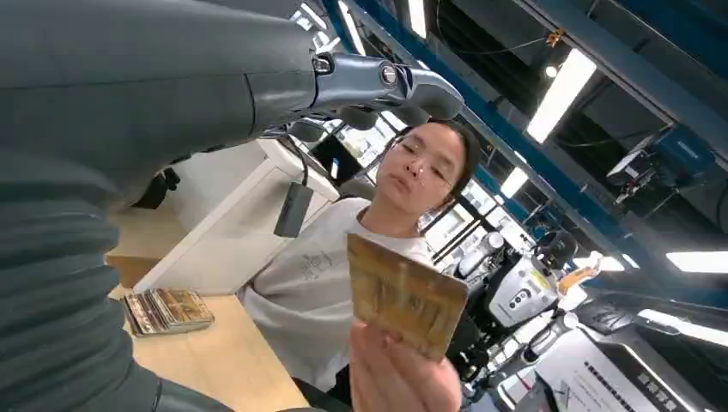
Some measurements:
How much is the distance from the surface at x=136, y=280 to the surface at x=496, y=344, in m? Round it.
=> 1.70 metres
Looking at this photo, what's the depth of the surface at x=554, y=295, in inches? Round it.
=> 65 inches
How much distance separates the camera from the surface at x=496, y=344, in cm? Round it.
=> 177 centimetres
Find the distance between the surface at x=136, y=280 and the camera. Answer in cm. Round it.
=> 45 centimetres
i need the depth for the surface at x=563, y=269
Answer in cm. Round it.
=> 175 centimetres
